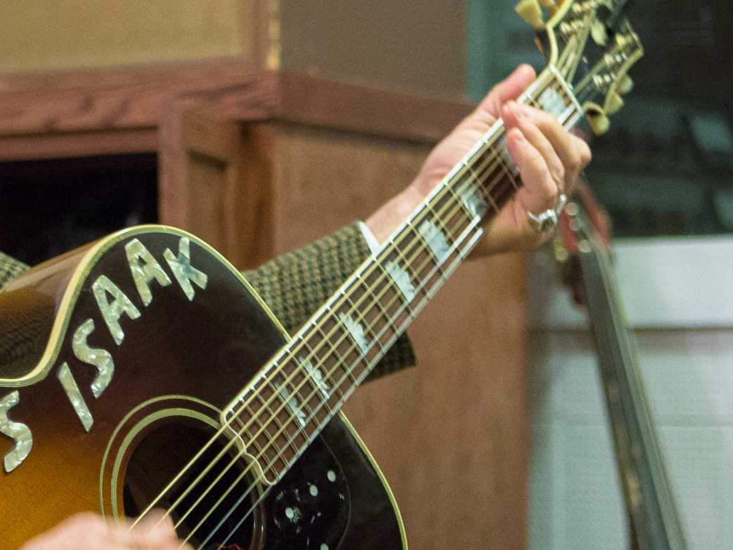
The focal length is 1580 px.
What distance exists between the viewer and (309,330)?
134cm

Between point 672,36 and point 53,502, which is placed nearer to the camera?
point 53,502

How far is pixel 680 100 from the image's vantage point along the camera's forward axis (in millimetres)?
2302

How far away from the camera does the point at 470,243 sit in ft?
5.07

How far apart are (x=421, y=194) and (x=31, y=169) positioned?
0.60 meters

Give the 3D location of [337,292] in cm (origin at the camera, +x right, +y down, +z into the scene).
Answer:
(-3, 2, 141)

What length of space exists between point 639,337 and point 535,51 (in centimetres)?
50

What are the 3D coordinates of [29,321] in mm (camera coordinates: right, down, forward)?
(-259, 35, 1203)

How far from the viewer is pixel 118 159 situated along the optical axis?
188 cm

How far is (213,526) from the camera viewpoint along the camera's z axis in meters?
1.24

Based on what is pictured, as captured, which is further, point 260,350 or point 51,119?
point 51,119

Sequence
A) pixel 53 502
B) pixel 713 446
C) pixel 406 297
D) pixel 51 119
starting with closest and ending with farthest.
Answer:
pixel 53 502 → pixel 406 297 → pixel 51 119 → pixel 713 446

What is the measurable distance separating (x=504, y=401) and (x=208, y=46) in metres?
0.66

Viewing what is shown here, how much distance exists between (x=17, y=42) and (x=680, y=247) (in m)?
0.94

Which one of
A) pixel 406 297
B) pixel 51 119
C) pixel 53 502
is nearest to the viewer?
pixel 53 502

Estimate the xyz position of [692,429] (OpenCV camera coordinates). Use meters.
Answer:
(0.45, 0.21, 2.19)

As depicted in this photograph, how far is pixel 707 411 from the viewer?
2.17 meters

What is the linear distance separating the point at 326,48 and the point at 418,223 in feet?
1.34

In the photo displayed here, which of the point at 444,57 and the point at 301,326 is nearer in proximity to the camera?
the point at 301,326

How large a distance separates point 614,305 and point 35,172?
0.75 metres

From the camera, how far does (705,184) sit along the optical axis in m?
2.27

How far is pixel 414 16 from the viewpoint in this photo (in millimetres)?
1999

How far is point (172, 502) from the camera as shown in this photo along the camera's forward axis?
1.21 m
